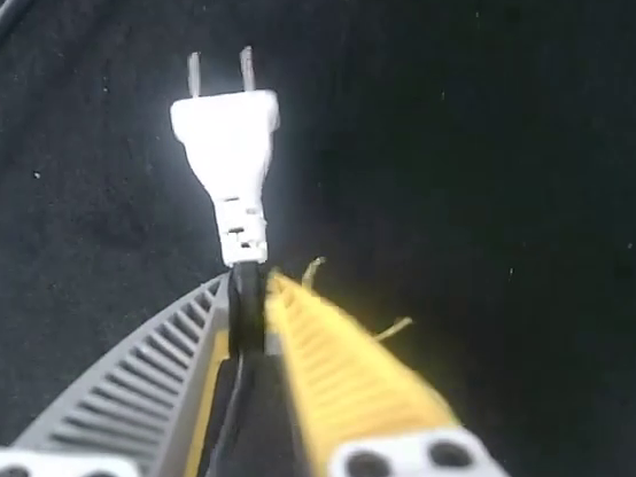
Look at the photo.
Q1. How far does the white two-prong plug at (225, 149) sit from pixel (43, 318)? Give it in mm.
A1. About 91 mm apart.

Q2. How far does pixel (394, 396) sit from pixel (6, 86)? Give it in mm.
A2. About 141 mm apart.

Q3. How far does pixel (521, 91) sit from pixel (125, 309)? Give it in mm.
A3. About 142 mm apart.

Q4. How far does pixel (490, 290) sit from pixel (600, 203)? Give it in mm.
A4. About 44 mm apart.

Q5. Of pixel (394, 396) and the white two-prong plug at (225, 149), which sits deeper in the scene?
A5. The white two-prong plug at (225, 149) sits farther back.

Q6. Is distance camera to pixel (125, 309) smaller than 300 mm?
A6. Yep.

